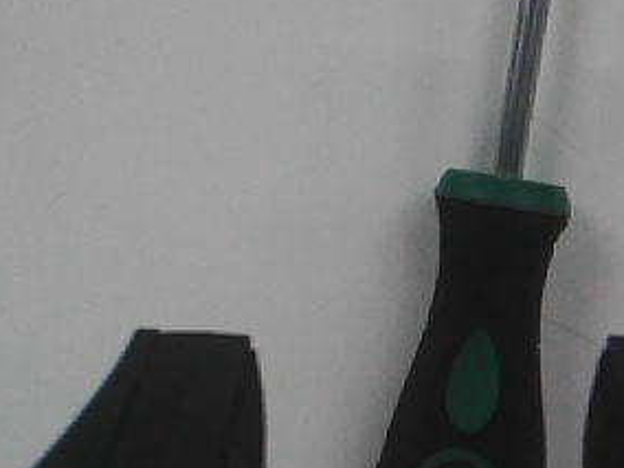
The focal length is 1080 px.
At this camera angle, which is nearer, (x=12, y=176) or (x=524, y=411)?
(x=524, y=411)

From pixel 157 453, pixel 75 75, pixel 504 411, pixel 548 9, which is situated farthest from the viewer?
pixel 75 75

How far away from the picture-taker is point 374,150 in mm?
227

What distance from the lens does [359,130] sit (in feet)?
0.75

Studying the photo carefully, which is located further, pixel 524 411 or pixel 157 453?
pixel 524 411

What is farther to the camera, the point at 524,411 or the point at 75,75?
the point at 75,75

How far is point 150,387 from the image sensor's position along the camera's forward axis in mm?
104

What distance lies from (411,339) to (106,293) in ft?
0.22

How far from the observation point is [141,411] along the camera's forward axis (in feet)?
0.33

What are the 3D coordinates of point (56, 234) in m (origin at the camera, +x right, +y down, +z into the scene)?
(-0.054, 0.000, 0.243)

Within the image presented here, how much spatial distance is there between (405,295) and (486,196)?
0.132 feet

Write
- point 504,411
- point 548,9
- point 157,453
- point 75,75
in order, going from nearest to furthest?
point 157,453
point 504,411
point 548,9
point 75,75

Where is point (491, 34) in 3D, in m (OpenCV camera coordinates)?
(0.037, -0.041, 0.220)

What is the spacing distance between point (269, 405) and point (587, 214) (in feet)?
0.25

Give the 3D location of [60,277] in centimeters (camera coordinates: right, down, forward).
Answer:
(-5.3, 0.9, 24.3)

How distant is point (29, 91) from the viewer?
0.796ft

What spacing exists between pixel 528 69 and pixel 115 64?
88mm

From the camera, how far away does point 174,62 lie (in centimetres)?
23.5

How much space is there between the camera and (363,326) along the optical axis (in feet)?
0.75

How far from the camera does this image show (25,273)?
0.803ft

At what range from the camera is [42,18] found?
24.1 cm

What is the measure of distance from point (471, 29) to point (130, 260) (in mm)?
87

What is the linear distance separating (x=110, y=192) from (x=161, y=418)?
14.5 cm
